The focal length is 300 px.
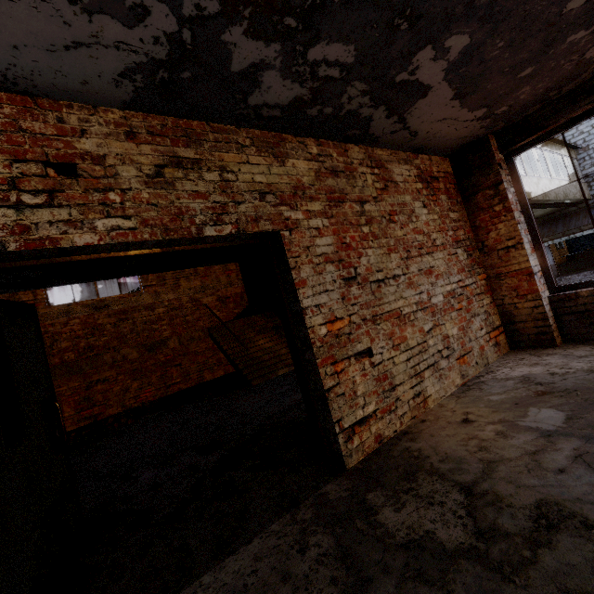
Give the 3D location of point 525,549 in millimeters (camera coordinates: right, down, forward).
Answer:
(1128, 1247, 1464)

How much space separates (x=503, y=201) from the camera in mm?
4332

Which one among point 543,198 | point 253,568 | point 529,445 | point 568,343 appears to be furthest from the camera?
point 543,198

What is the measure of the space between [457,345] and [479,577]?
285 cm

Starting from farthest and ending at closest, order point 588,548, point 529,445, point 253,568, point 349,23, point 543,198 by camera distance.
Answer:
point 543,198, point 529,445, point 349,23, point 253,568, point 588,548

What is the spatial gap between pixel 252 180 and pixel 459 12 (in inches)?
76.5

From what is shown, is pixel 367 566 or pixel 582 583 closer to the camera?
pixel 582 583

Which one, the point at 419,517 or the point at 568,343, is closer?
the point at 419,517

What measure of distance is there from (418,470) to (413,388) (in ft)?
3.47

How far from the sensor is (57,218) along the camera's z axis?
183cm

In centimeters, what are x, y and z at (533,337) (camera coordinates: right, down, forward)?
(346, 59, 436)

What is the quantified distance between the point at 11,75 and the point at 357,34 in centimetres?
220

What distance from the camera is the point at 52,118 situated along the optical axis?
192 cm

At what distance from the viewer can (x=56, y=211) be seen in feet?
6.01

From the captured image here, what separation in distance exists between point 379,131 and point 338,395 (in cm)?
297

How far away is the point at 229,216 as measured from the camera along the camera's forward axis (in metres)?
2.47

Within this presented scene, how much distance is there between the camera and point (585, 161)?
683 inches

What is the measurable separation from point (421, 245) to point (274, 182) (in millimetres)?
2198

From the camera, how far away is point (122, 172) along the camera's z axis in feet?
6.85

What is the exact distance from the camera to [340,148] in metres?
3.41

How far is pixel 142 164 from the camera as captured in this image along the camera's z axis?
2.17 metres

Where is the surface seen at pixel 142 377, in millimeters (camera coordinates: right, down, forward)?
(-5049, 2623, 9703)

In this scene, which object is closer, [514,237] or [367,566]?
[367,566]
